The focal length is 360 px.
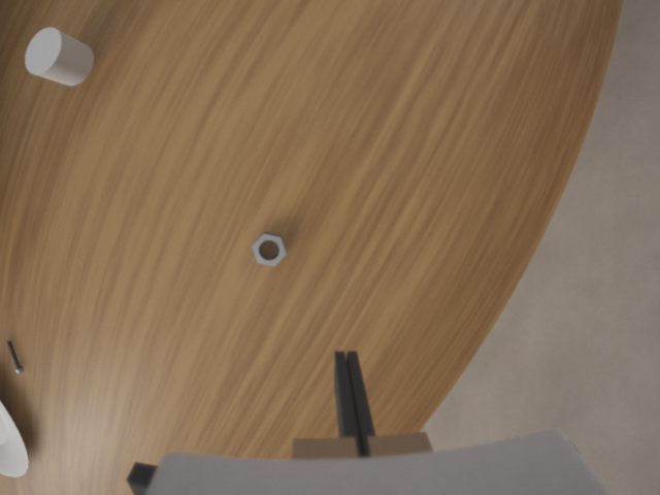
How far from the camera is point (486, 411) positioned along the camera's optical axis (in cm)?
18.2

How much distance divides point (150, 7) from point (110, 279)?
16.5 cm

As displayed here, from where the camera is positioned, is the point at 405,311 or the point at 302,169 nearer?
the point at 302,169

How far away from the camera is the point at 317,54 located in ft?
0.57

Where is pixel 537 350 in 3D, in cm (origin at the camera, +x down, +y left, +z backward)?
(5.7, -11.5, -17.0)

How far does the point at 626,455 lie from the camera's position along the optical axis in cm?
9.0

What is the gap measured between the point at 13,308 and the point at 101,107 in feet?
0.53

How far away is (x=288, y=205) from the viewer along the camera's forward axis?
189 millimetres

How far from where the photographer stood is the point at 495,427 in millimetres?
169

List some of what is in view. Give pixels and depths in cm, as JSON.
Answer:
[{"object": "nut", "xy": [267, 259], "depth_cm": 18.8}, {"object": "bolt", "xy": [14, 358], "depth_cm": 18.9}, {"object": "cylinder", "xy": [59, 57], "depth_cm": 12.8}]

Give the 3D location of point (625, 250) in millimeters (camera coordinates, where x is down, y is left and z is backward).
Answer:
(1, -149, -138)

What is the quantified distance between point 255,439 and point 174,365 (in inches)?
3.02

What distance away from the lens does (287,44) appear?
0.561 ft

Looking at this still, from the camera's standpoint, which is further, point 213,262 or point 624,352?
point 213,262

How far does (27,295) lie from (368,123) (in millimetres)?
252

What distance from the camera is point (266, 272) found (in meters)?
0.20

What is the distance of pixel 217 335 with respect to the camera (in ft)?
0.66
